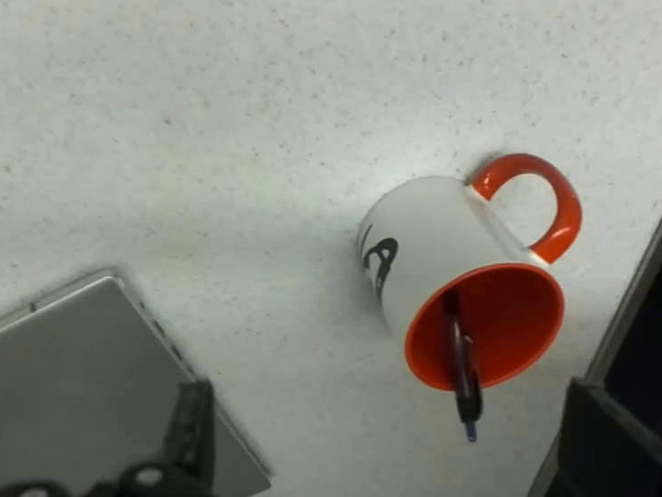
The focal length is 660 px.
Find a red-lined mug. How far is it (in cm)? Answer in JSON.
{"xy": [440, 246], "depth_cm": 33.7}
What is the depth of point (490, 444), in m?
0.553
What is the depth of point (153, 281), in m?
0.409
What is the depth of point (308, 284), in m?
0.425
